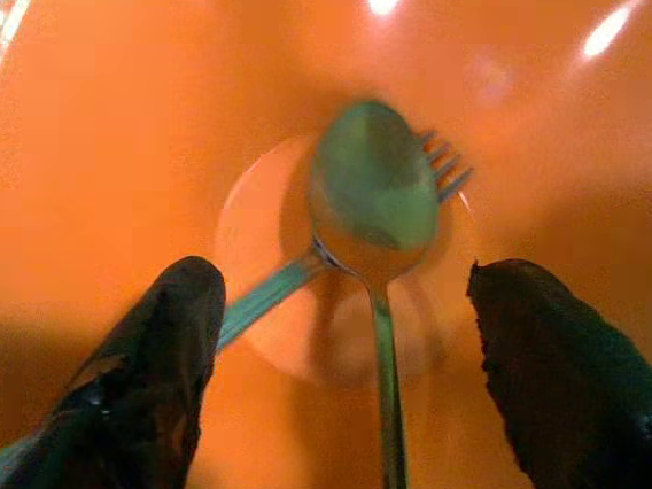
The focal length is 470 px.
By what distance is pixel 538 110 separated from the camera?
6.24 inches

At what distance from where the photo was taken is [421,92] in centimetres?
16.0

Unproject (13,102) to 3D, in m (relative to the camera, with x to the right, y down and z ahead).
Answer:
(-0.063, -0.029, 0.093)

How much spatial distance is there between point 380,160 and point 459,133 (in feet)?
0.131

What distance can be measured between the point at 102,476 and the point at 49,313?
49mm

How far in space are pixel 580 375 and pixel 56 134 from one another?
0.108 metres

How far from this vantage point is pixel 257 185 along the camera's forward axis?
0.477ft

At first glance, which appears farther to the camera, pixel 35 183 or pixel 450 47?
pixel 450 47

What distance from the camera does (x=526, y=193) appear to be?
163mm

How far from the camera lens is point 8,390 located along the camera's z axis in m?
0.086

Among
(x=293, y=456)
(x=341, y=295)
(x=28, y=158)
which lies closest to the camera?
(x=28, y=158)

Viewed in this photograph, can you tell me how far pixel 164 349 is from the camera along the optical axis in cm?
7.1

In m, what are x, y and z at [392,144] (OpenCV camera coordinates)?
(0.021, -0.032, 0.148)

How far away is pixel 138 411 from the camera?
0.064 m

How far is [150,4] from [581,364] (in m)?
0.113

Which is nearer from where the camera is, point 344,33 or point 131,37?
point 131,37

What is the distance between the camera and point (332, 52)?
146mm
